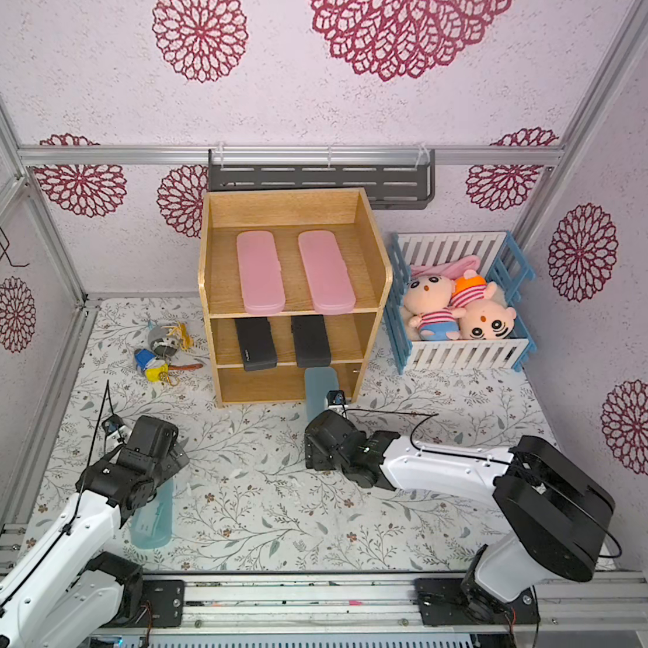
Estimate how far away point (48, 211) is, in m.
1.056
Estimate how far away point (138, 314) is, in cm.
120.0
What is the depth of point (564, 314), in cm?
98.6
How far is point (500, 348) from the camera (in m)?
1.021
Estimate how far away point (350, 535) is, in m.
0.829
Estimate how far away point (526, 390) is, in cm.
103.7
